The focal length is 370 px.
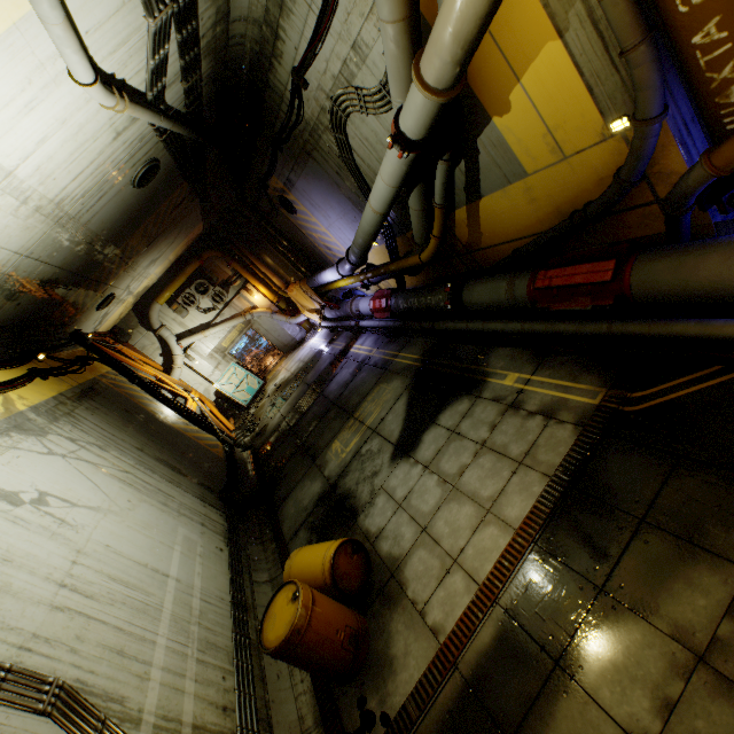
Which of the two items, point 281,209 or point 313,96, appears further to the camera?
point 281,209

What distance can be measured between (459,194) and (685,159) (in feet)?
11.6

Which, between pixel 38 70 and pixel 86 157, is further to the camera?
pixel 86 157

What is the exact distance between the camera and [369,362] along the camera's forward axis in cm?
1094

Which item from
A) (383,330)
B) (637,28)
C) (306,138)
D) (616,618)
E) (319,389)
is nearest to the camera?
(616,618)

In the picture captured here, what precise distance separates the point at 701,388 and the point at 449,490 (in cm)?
321

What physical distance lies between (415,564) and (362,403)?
16.0 feet

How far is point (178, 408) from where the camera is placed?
14.2m

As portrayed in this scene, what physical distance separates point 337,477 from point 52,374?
717cm

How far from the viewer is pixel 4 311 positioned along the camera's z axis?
768 centimetres

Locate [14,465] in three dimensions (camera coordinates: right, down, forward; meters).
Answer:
(-5.08, 1.41, 5.29)

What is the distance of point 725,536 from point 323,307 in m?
16.1

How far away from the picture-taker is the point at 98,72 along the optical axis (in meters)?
4.60

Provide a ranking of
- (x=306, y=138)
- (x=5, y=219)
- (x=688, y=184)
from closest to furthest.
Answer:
(x=688, y=184)
(x=5, y=219)
(x=306, y=138)

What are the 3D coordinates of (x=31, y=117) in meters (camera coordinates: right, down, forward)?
(-4.23, -3.14, 4.62)

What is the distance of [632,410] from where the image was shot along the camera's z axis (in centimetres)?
420

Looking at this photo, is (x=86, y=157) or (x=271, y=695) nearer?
(x=271, y=695)

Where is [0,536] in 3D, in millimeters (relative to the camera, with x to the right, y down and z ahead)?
(-4161, 1921, 4168)

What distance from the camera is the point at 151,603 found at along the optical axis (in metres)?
4.82

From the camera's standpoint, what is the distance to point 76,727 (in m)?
3.07

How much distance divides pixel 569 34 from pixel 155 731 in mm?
8262

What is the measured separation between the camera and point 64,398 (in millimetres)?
8141

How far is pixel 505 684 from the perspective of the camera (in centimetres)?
339
